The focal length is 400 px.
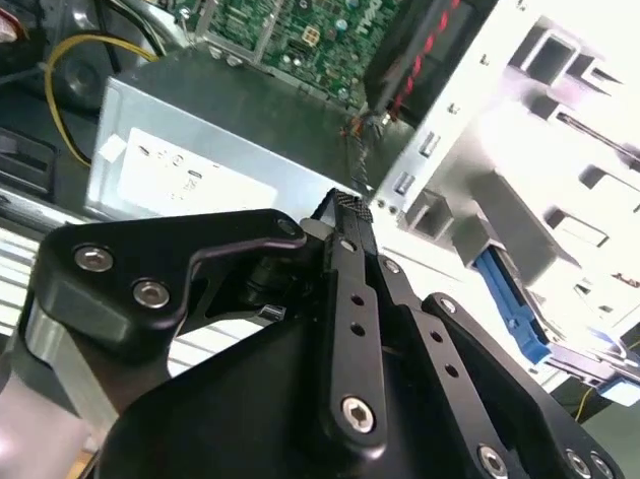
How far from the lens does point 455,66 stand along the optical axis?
0.550 ft

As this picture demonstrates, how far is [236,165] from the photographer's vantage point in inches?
8.20

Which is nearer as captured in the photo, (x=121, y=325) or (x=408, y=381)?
(x=121, y=325)

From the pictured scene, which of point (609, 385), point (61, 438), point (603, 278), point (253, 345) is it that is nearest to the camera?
point (253, 345)

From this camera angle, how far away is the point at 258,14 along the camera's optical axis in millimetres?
295

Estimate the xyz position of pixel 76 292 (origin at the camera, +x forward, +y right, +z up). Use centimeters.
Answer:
(6.7, -4.1, -0.9)

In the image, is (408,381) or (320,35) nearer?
(408,381)

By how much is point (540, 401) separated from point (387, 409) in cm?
4.2

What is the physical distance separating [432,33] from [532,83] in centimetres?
20.0

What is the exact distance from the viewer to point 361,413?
0.067 meters

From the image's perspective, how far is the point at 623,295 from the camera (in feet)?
1.450

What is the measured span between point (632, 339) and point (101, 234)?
1920 mm

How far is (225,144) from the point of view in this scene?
0.203 metres

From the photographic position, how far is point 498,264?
1.138 ft

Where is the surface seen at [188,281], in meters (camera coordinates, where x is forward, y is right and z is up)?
(0.081, -0.026, -0.008)

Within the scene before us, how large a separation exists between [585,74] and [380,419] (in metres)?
0.327

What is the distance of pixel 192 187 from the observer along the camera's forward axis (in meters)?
0.215

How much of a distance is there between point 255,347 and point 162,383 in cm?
2.0

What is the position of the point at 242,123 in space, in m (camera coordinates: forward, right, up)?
(0.217, -0.042, 0.063)

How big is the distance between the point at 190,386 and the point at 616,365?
32.1 centimetres

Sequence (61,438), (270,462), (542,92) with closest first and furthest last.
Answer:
(270,462), (542,92), (61,438)

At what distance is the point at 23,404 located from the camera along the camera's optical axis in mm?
392

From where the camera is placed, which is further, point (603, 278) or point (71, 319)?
point (603, 278)
